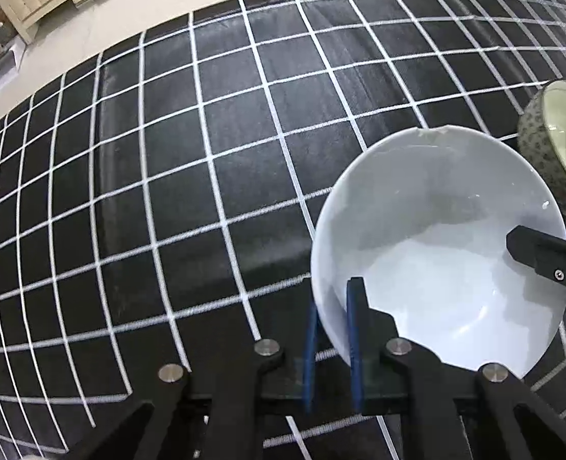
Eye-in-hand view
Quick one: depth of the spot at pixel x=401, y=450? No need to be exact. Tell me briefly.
The camera sees the spot at pixel x=401, y=450 at a depth of 15 centimetres.
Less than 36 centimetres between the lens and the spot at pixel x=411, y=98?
Yes.
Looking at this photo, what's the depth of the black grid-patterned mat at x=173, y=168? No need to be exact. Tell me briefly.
From the lens, the black grid-patterned mat at x=173, y=168 is about 21 centimetres away.
